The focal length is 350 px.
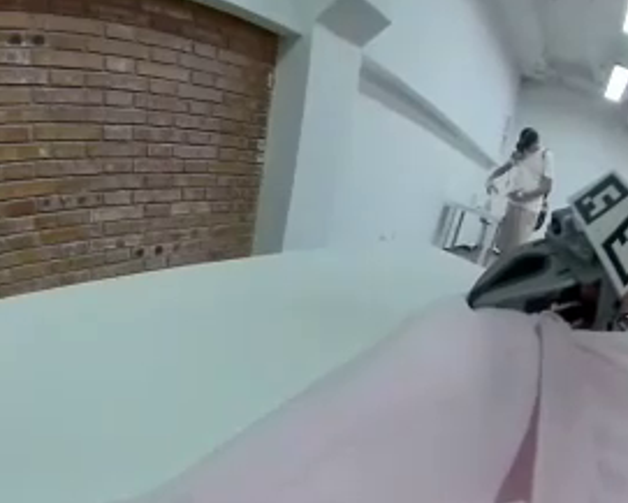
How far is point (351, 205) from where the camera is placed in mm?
2661

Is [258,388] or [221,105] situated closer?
[258,388]

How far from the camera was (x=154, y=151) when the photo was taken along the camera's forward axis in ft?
4.160

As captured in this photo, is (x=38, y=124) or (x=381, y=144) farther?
(x=381, y=144)

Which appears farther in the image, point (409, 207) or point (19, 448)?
point (409, 207)

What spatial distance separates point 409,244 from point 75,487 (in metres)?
0.727

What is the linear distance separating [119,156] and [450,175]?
13.114 feet

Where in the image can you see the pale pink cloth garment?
[448,439]

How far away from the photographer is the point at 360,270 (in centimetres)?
46.6

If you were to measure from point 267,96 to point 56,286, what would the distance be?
128.6 centimetres

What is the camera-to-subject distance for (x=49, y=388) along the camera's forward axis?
0.130m

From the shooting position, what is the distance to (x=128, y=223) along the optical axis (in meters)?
1.244

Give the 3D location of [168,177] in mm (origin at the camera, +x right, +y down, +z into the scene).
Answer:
(-559, -321, 1353)

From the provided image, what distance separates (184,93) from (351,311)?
1.307 meters

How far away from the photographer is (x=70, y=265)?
106.8cm

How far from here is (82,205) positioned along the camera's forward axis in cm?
106.3

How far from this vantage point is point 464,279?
1.930 ft

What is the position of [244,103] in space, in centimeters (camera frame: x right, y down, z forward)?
(-27.4, -67.6, 159.3)
